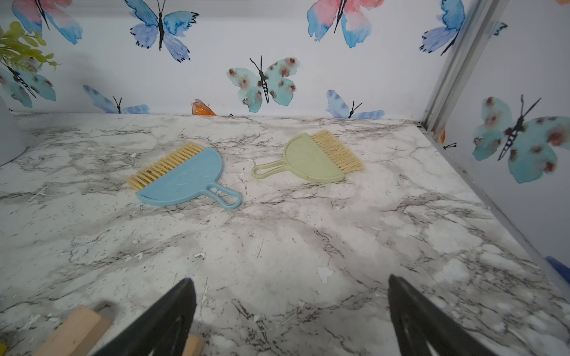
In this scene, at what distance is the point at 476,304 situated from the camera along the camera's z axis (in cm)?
17.4

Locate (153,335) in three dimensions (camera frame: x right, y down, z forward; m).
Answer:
(-0.046, 0.051, 0.069)

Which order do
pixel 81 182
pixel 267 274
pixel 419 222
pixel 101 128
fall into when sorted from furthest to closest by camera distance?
pixel 101 128 > pixel 81 182 > pixel 419 222 > pixel 267 274

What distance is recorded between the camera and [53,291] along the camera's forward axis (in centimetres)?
17.9

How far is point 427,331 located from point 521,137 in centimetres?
37.2

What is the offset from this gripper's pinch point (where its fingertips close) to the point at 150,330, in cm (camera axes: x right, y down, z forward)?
(-4.7, -0.2, -2.8)

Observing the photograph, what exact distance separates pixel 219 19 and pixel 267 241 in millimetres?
381

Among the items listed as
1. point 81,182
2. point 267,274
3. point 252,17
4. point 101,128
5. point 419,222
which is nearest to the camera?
point 267,274

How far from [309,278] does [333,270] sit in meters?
0.025

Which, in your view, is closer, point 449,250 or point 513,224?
point 449,250

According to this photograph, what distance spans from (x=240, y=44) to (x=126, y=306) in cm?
41.0

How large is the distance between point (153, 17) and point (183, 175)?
302 mm

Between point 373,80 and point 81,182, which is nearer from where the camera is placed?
point 81,182

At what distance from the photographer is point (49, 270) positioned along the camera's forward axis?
0.632ft

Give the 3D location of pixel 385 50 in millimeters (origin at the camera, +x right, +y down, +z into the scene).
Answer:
(191, -227, 383)

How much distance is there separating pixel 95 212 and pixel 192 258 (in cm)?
14.8

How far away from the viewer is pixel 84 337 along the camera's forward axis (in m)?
0.149

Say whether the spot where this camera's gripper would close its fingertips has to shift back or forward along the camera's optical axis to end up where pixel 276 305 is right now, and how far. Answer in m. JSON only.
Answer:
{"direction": "forward", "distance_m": 0.078}

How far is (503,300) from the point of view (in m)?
0.177

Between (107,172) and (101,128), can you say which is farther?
(101,128)

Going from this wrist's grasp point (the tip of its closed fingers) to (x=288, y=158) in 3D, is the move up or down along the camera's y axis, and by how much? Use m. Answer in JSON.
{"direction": "up", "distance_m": 0.077}

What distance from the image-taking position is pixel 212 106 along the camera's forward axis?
18.18 inches

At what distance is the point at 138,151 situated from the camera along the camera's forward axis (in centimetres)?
33.9

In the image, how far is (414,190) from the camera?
0.274 m

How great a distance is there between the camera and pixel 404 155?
0.333 m

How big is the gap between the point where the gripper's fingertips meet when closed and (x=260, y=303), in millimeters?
97

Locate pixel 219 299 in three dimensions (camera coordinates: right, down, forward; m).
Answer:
(-0.059, 0.101, 0.175)
